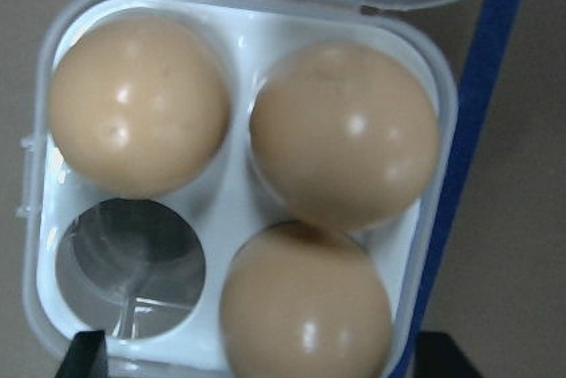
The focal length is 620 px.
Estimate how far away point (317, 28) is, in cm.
15.3
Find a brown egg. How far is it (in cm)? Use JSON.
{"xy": [305, 308], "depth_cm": 14.0}
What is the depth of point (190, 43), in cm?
13.9
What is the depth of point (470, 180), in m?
0.186
